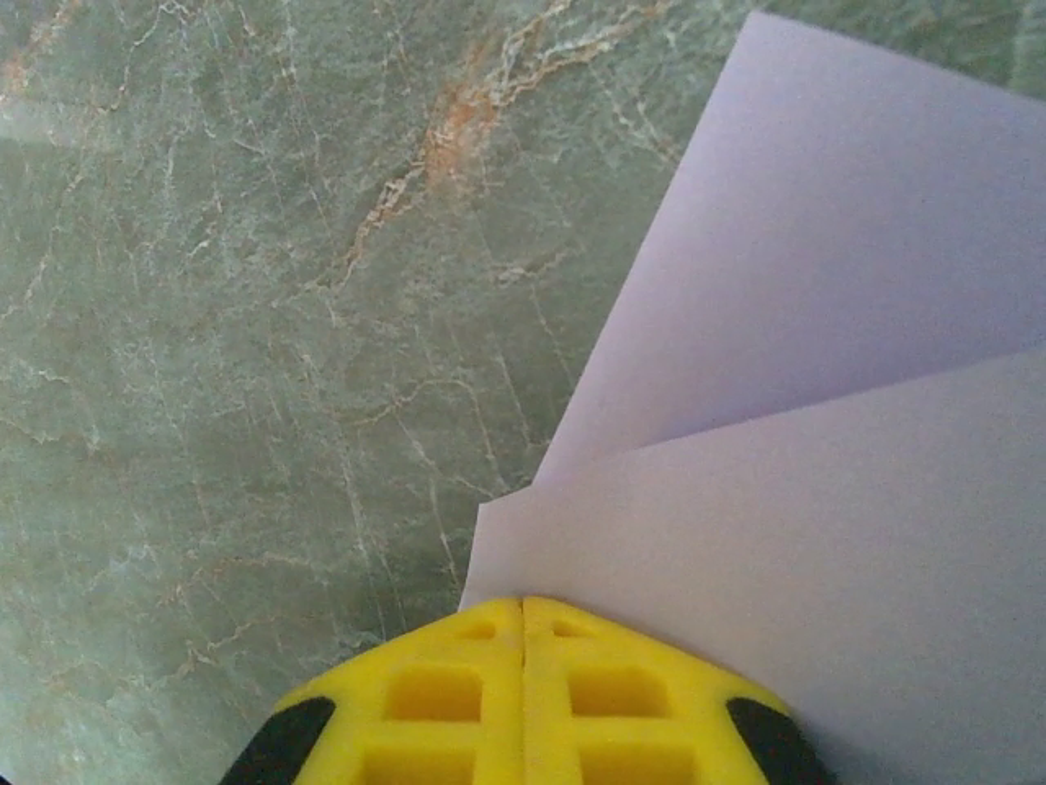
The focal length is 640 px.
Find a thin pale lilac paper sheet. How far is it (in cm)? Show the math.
Location: (844, 548)
Endpoints: (749, 674), (1016, 97)
Size in pixels = √((1016 − 749)² + (674 − 97)²) = 636 px
True size ≈ 6.0 cm
Depth = focal length × true size ÷ size in pixels = 640 × 6.0 ÷ 636 = 6.0 cm
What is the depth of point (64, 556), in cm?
21.4
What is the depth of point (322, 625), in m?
0.126
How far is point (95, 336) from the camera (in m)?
0.169
